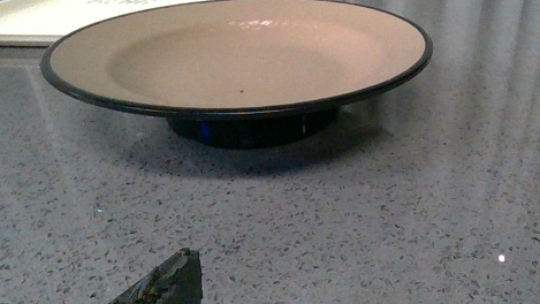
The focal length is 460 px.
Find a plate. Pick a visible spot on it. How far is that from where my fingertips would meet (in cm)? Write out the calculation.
Where the fingertips would meet: at (375, 263), depth ≈ 10.0 cm
Plate: at (215, 62), depth ≈ 32.6 cm
Ahead = object depth − fingertip depth = 32.6 − 10.0 = 22.6 cm
Right of the fingertips ≈ -9.6 cm
Down from the fingertips ≈ -9.2 cm
Distance = √(ahead² + right² + down²) = √(22.6² + (-9.6)² + (-9.2)²) = 26.2 cm
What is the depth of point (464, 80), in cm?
35.4
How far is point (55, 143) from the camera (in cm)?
26.4
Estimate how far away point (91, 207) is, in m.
0.210
